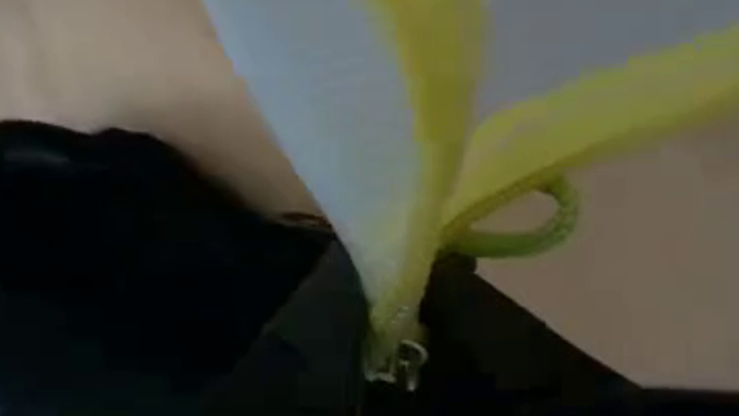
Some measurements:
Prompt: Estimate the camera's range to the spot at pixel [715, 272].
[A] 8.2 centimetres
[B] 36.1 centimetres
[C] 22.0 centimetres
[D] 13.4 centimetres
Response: [C]

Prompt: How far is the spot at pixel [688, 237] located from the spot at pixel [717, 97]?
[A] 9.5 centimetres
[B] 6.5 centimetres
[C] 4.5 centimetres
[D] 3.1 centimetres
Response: [C]

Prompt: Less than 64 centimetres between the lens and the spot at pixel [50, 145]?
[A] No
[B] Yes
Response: [B]

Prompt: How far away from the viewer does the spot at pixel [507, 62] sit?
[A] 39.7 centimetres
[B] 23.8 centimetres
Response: [B]

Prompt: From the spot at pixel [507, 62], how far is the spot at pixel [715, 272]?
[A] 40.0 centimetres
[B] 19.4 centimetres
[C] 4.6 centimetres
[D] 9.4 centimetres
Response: [D]

